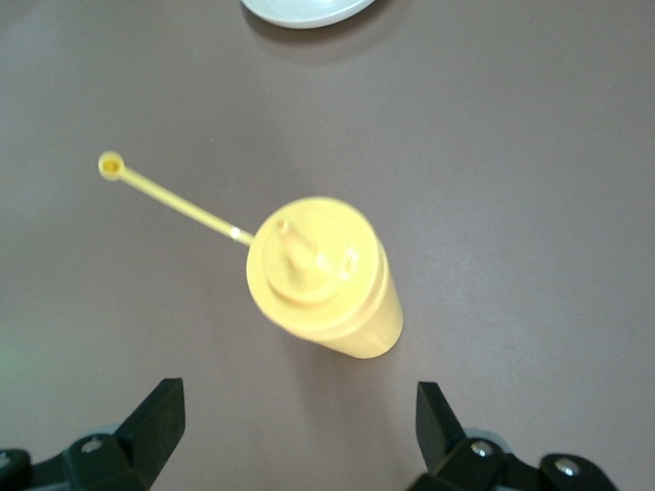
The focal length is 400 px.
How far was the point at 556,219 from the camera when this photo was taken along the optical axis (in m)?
0.315

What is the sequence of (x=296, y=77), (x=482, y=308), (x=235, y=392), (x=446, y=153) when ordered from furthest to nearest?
1. (x=296, y=77)
2. (x=446, y=153)
3. (x=235, y=392)
4. (x=482, y=308)

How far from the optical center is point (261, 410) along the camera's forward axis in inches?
12.61

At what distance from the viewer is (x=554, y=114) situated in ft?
1.126

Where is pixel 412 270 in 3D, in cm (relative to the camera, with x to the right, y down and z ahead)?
(6.9, 1.9, 32.9)

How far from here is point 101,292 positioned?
1.287ft

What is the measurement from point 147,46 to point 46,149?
17.7 centimetres

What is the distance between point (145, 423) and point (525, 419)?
26.0cm

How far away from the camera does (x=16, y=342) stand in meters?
0.397

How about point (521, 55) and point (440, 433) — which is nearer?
point (440, 433)

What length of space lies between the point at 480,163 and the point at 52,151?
484 mm

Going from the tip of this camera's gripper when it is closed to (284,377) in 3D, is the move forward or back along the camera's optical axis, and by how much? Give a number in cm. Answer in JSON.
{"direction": "forward", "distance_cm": 16.1}

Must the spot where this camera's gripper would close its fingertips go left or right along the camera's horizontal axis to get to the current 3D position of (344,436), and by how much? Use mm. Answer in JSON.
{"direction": "right", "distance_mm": 22}

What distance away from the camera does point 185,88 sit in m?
0.454

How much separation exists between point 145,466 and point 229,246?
0.880 ft

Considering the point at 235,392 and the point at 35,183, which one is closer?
the point at 235,392

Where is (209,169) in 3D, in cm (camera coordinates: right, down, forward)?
(-12.5, -8.1, 40.9)

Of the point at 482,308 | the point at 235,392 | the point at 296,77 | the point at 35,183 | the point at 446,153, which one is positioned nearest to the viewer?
the point at 482,308

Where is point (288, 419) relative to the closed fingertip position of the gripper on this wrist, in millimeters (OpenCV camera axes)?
(-22, 78, 150)

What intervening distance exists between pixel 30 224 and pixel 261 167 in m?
0.280

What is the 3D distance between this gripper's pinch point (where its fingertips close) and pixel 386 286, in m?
0.061

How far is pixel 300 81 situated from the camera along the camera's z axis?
0.418m

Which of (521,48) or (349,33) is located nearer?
(521,48)

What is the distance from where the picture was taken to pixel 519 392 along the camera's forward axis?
283mm

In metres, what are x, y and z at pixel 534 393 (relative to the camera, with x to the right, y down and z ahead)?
(0.146, 0.105, 0.281)

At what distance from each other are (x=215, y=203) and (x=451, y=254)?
0.231 metres

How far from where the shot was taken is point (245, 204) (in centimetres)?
38.6
